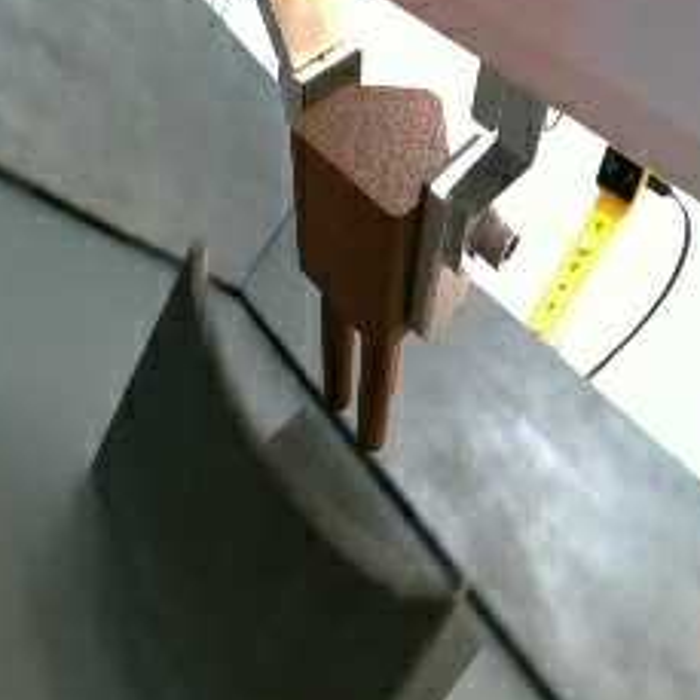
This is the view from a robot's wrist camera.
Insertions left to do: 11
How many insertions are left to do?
11 insertions

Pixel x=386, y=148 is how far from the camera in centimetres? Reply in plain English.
12.0 cm.

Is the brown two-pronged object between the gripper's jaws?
Yes, it is.

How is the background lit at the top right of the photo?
It is very bright and looks washed out.

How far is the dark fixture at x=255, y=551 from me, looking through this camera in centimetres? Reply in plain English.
Somewhere near 13.0 cm.

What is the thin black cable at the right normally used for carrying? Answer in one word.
Electricity

